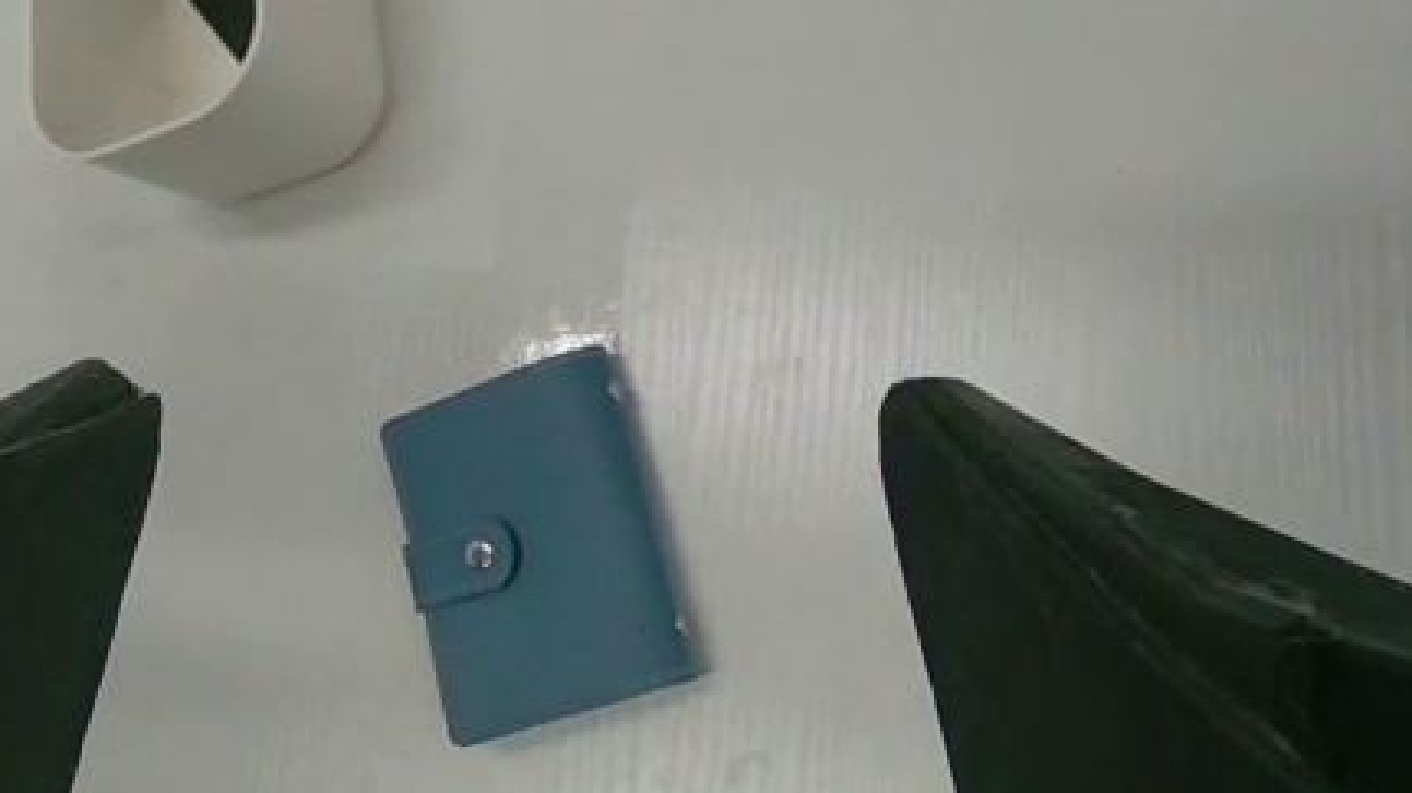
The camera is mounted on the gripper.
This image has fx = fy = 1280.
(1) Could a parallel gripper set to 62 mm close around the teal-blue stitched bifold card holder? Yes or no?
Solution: no
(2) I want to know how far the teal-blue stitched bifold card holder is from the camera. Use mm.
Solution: 389 mm
